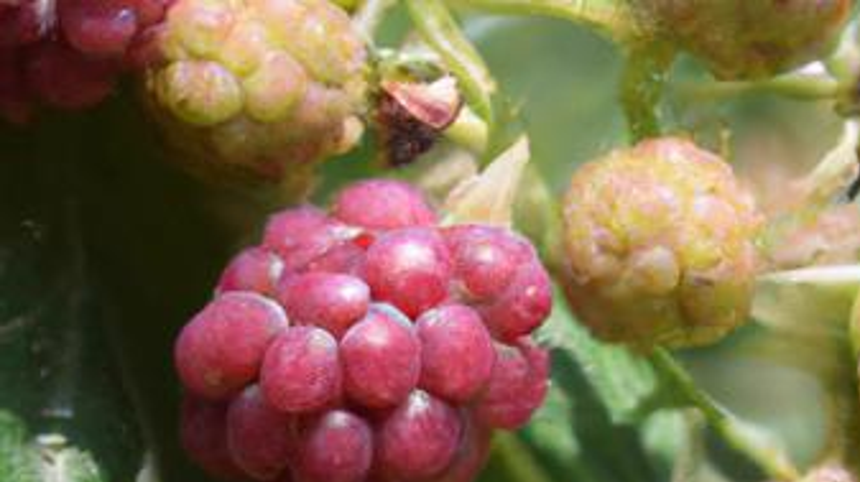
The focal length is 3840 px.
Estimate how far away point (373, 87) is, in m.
0.180
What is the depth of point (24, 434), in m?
0.184
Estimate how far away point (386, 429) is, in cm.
17.4
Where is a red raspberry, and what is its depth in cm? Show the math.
Position in the image: (363, 360)
Edge pixels: (190, 455), (539, 263)
Apparent size = √((539 - 190)² + (455 - 263)²) = 398 px
Physical size ≈ 1.8 cm
Depth = focal length · physical size / apparent size = 3840 · 1.8 / 398 = 17.4 cm
